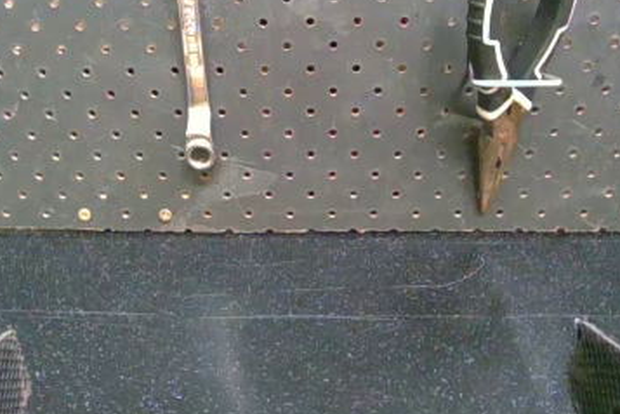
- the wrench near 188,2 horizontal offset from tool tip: left 7 centimetres
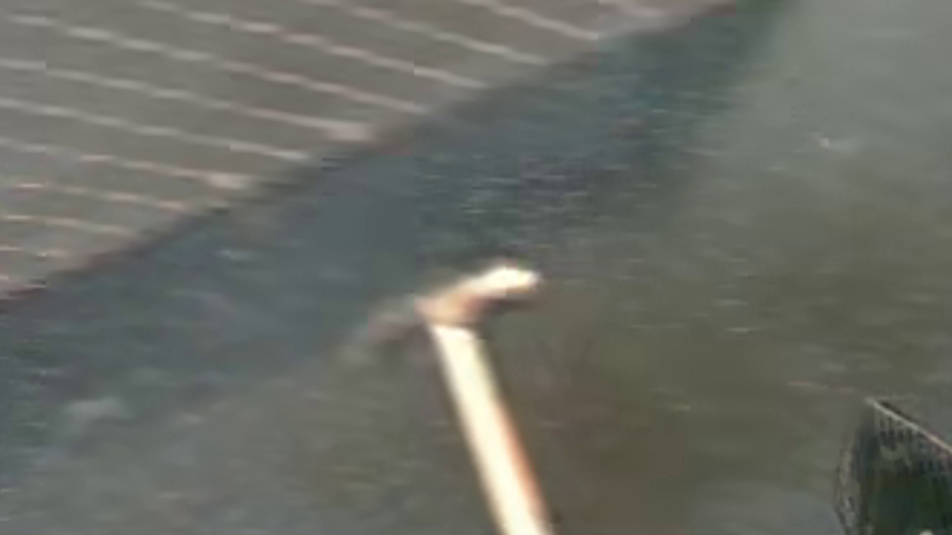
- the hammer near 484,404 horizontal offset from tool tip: right 2 centimetres
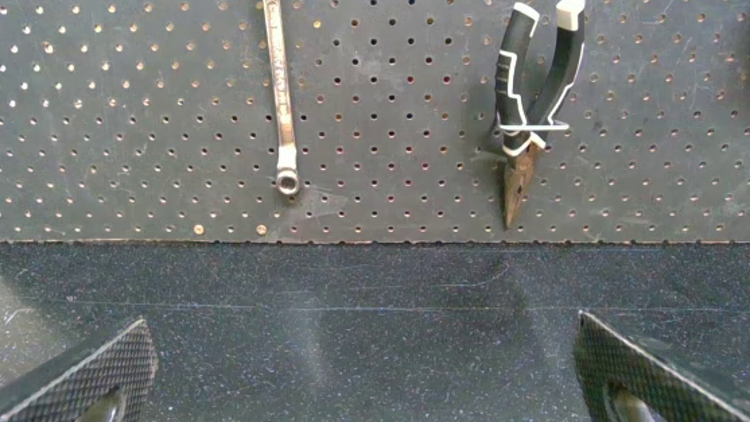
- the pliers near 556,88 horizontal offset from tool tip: right 12 centimetres
